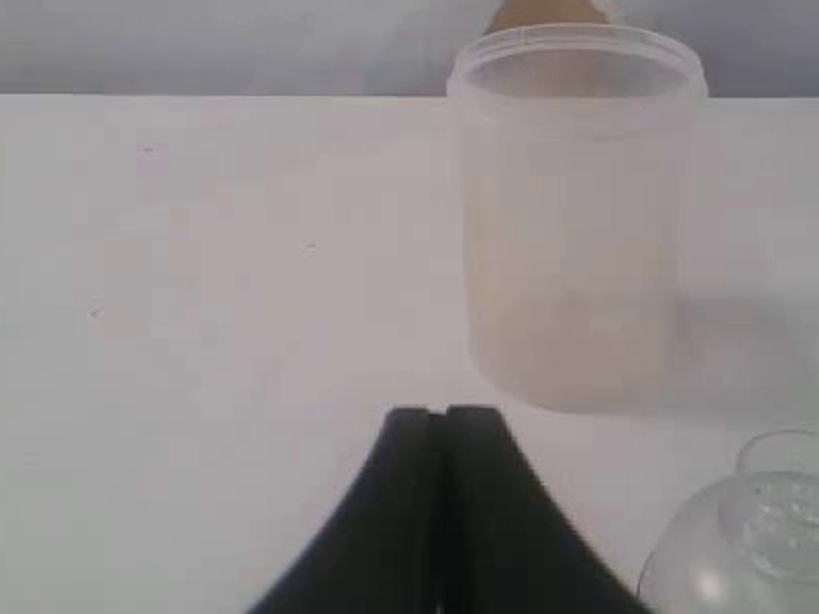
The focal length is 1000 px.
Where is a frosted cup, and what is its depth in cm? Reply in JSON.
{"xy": [573, 109], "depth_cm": 34.8}
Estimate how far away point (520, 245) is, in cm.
37.9
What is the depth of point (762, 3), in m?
0.73
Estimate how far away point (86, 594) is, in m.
0.34
